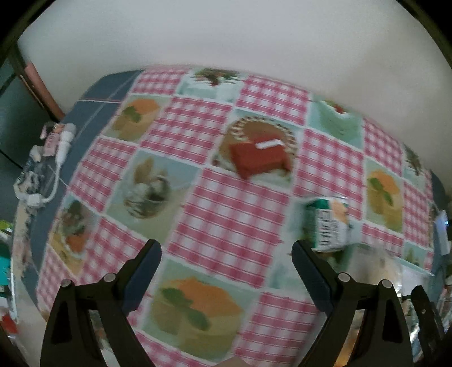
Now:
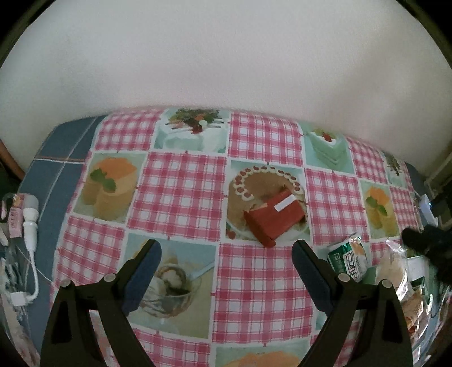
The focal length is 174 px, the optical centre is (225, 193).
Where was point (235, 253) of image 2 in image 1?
[213, 178]
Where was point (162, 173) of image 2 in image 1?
[177, 112]
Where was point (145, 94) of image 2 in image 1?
[181, 55]
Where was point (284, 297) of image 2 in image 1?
[245, 232]
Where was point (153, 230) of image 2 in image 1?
[157, 149]
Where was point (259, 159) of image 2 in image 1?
[262, 112]
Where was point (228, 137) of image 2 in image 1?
[239, 91]
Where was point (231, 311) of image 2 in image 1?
[191, 226]
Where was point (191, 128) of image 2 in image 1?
[210, 81]
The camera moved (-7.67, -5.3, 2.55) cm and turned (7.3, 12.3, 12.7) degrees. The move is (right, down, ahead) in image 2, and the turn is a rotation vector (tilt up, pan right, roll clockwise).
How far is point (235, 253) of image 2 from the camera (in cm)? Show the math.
In image 1: (213, 178)
Lens distortion: small
Without the rotation = (213, 178) rotated by (-7.3, -12.3, -12.7) degrees = (174, 207)
Parallax in x = 174 - 235 = -61 px
Pixels from centre = 174 - 225 = -51 px
Depth = (focal length × move right - pixels from centre × move ahead) / parallax = (174 × (-7.67) - (-51) × 2.55) / (-61) = (-1334.58 - (-130.05)) / (-61) = -1204.53 / (-61) = 19.7 cm
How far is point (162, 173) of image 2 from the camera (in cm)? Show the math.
In image 1: (177, 112)
Lens distortion: too large to triangulate
Estimated depth ≈ 23.8 cm
